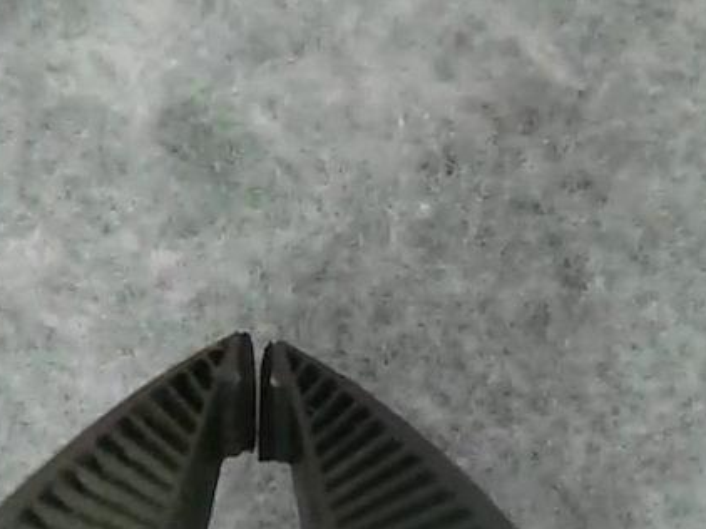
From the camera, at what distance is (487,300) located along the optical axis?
0.148 meters

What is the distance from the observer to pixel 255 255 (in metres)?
0.143

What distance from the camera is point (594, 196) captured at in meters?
0.154

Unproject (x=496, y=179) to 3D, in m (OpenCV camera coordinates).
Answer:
(0.028, -0.017, 0.152)

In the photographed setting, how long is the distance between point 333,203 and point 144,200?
0.119ft

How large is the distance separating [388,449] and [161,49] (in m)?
0.091

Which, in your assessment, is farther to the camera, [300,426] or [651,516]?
[651,516]

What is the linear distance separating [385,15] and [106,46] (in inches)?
2.21

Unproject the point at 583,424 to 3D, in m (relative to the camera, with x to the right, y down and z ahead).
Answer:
(0.042, 0.030, 0.147)

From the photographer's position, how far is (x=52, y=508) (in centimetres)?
8.7

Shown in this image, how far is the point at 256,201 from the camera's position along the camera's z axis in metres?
0.145

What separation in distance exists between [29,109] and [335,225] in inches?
2.49

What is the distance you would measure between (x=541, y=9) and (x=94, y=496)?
0.126 m

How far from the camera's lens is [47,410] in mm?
135

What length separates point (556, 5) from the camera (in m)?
0.158

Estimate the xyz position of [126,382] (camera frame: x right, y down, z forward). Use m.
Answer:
(-0.042, 0.022, 0.138)

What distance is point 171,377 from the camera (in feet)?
0.366

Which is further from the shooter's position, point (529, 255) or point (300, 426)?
point (529, 255)

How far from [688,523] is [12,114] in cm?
14.8

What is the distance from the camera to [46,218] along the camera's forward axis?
0.458ft

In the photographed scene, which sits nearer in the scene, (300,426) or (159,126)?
(300,426)
